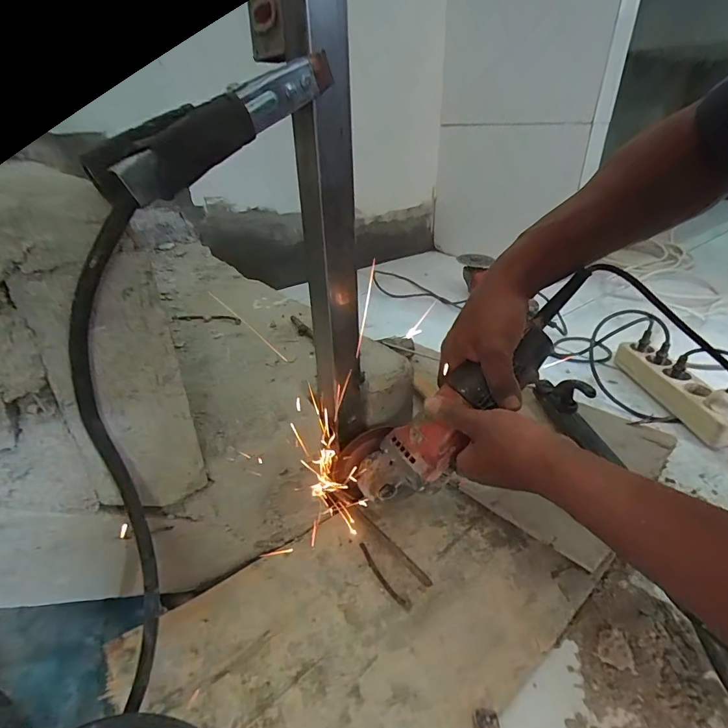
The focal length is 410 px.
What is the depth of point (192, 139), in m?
0.24
